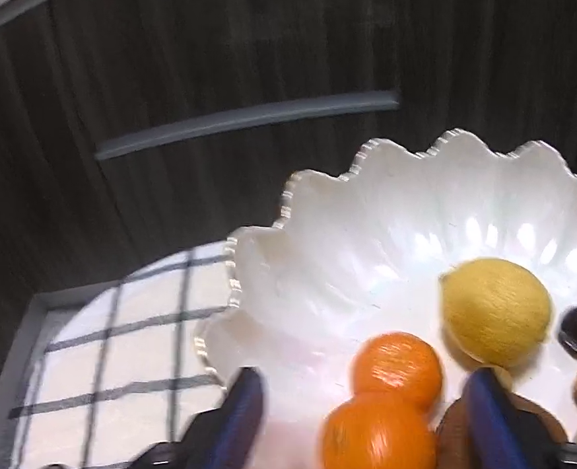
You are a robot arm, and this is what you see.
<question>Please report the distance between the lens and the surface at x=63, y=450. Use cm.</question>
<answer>Somewhere near 20.5 centimetres.</answer>
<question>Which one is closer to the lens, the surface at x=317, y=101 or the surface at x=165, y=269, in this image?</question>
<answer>The surface at x=165, y=269.</answer>
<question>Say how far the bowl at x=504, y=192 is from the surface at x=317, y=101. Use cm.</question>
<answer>Looks like 50.0 centimetres.</answer>
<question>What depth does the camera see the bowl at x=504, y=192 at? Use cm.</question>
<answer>26.2 centimetres or so.</answer>
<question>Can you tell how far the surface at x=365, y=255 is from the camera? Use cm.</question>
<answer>Approximately 26.1 centimetres.</answer>
